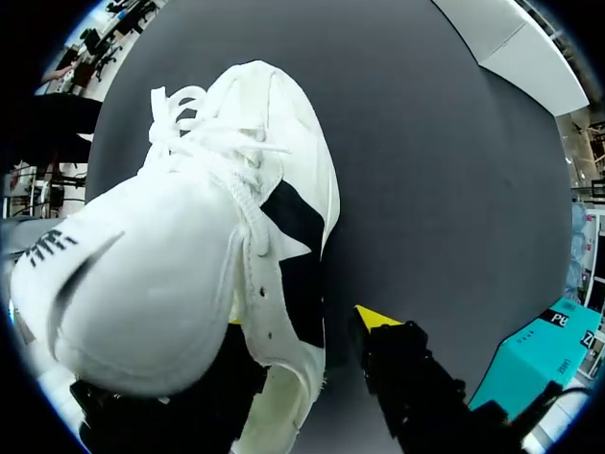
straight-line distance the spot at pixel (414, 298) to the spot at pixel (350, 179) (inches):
4.9
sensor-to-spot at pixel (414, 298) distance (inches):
6.2
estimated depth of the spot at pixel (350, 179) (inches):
6.3
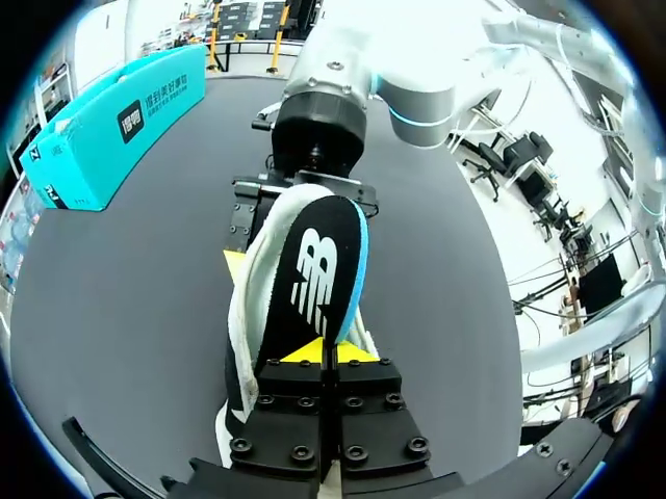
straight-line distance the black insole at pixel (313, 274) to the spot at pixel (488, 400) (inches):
12.3
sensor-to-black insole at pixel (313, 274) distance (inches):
4.3
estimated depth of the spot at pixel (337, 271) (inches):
4.0
